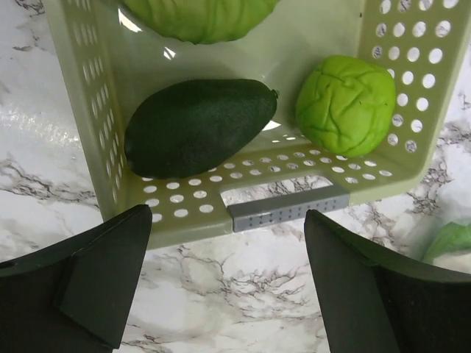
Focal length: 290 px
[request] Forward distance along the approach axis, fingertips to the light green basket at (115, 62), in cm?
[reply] ~9.0 centimetres
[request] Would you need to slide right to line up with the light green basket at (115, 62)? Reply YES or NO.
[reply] NO
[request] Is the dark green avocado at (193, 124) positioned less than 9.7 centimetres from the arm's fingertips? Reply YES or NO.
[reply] YES
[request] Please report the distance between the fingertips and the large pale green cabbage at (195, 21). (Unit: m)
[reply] ~0.092 metres
